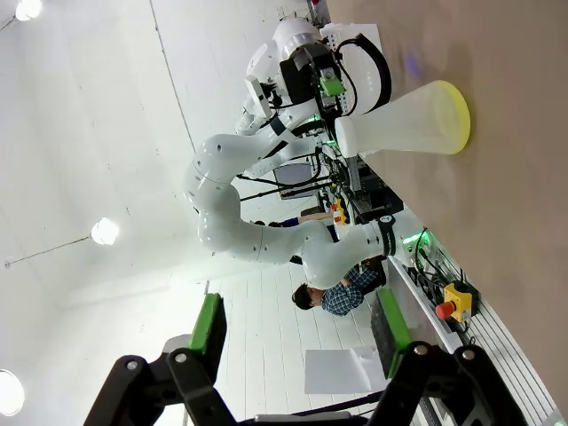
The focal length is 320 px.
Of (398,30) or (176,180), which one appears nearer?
(398,30)

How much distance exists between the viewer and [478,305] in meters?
0.671

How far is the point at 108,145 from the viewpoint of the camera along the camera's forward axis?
3.939 metres

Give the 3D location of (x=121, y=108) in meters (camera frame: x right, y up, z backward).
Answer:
(-2.197, 1.465, -3.764)

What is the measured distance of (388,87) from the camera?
0.554 metres

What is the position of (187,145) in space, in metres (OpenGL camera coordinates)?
(-1.359, 1.018, -4.280)

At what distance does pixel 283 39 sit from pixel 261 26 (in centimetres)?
394.2

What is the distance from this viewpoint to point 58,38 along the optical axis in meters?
3.028

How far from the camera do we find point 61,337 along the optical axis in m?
3.129

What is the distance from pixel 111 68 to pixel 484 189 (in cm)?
444.3

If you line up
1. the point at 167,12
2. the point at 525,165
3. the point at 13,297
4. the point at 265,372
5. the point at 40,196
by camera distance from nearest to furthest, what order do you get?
the point at 525,165 → the point at 265,372 → the point at 13,297 → the point at 167,12 → the point at 40,196

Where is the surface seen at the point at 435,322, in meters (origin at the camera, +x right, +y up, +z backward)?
(0.444, -0.309, -0.851)

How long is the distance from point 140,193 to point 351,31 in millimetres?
4477

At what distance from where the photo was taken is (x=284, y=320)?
3104 mm

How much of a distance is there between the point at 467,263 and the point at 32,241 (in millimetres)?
4737

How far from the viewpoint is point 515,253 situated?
0.322 metres

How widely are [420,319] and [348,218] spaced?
3.882 ft

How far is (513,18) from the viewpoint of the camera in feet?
0.684

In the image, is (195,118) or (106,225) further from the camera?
(195,118)

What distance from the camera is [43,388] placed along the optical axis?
2.421 meters

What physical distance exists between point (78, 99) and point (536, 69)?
185.59 inches

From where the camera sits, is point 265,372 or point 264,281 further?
point 264,281

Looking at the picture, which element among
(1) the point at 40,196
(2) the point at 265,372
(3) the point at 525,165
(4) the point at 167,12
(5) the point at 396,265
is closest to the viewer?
(3) the point at 525,165
